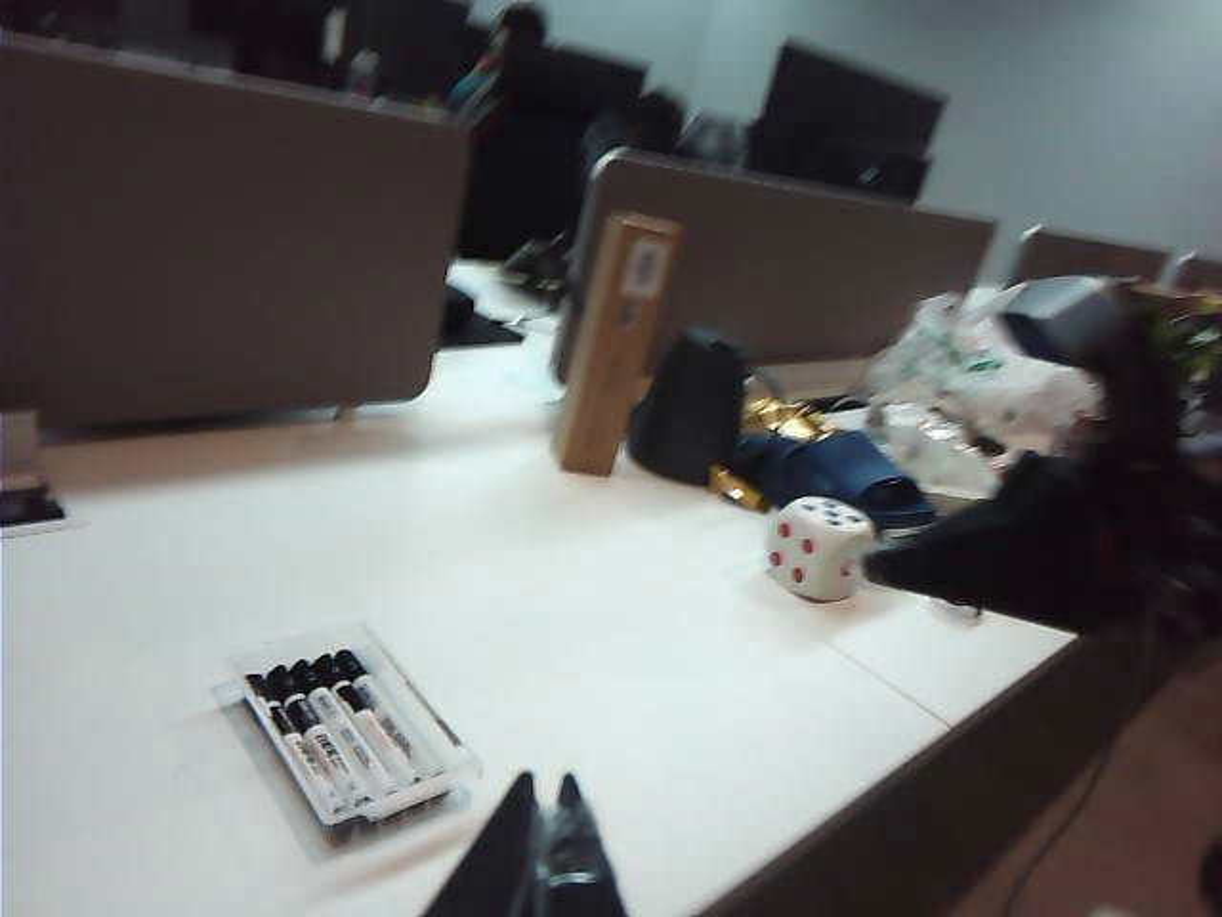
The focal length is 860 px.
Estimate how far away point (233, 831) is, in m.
0.489
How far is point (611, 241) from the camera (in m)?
0.950
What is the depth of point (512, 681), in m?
0.665
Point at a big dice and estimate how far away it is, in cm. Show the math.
Location: (821, 535)
Opposite edges: (797, 593), (833, 501)
Size in pixels = sqrt((833 - 797)^2 + (593 - 501)^2) = 99 px
Actual size ≈ 10.5 cm
Distance = focal length * actual size / size in pixels = 860 * 10.5 / 99 = 91.2 cm
